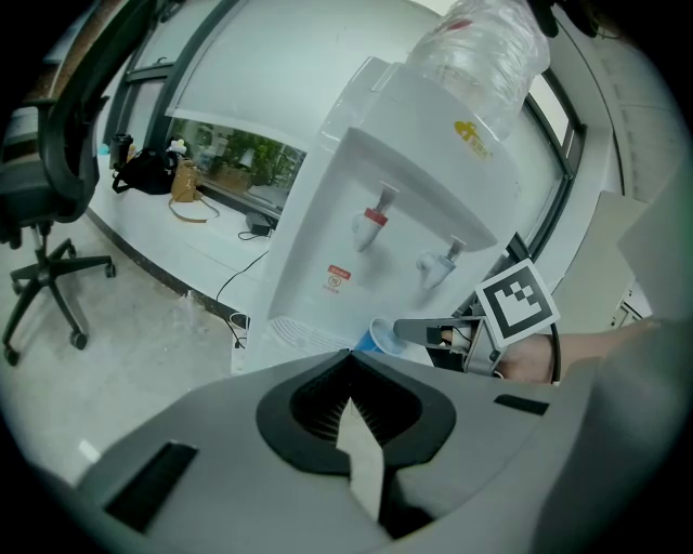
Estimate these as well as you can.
Q: The red tap at (373, 218) — depth?
A: 161 mm
Q: distance from camera to the cup at (384, 335)?
A: 262 mm
Q: Which one is more in the foreground, the spot at (406, 148) or the spot at (302, 251)?
A: the spot at (406, 148)
Q: What's the distance to the spot at (452, 311) from the camera position?
A: 244 mm
